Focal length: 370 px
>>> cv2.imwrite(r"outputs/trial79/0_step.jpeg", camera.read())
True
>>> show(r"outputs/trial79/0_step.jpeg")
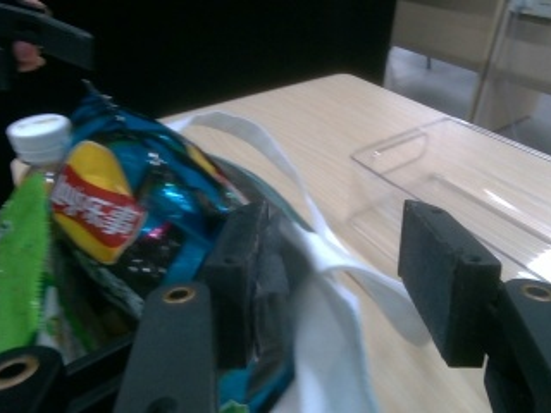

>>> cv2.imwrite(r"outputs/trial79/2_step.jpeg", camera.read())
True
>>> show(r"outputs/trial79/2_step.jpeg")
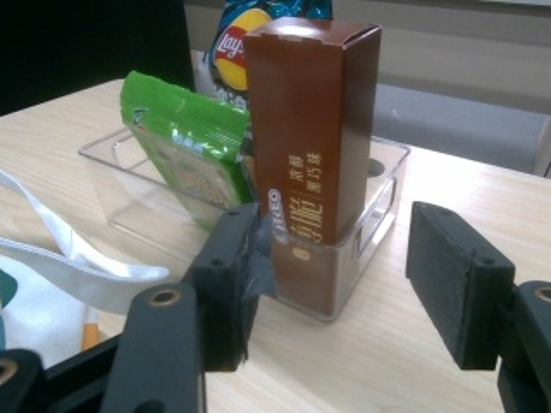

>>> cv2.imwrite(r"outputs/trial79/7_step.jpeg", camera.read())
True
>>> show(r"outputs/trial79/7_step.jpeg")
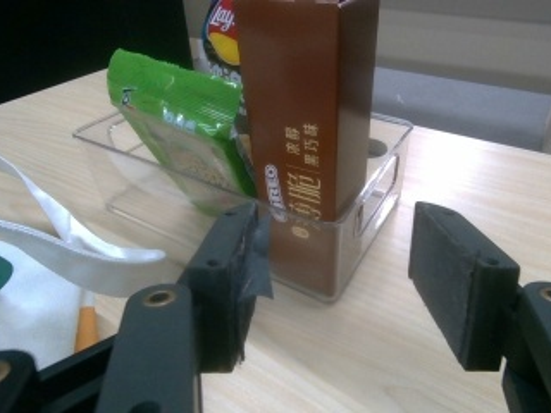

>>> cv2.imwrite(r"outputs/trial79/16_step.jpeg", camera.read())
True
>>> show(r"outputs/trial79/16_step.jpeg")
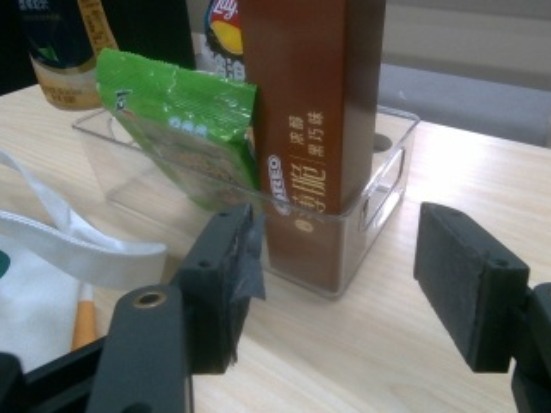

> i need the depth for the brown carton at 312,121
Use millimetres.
184 mm
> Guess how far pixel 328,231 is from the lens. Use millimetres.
222 mm
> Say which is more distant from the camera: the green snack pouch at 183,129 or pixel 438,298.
the green snack pouch at 183,129
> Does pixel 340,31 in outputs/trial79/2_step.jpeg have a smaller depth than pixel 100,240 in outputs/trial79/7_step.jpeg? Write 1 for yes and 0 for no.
1
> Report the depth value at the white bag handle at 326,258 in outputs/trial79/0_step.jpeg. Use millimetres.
172 mm
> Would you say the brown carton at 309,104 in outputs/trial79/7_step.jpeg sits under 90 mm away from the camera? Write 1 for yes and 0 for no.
0
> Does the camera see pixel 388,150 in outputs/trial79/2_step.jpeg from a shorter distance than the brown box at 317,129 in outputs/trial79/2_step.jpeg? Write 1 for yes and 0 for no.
0
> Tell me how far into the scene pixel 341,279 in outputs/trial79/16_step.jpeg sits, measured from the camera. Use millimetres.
248 mm
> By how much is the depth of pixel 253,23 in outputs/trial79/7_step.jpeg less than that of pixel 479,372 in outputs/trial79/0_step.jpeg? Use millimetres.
81 mm
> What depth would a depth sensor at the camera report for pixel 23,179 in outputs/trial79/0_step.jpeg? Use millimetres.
226 mm
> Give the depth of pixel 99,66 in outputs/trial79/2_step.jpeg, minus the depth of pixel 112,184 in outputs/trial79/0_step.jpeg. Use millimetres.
1292 mm
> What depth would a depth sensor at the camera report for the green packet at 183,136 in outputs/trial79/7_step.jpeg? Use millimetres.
232 mm
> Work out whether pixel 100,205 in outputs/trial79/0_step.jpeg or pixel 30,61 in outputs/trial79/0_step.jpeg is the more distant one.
pixel 30,61 in outputs/trial79/0_step.jpeg
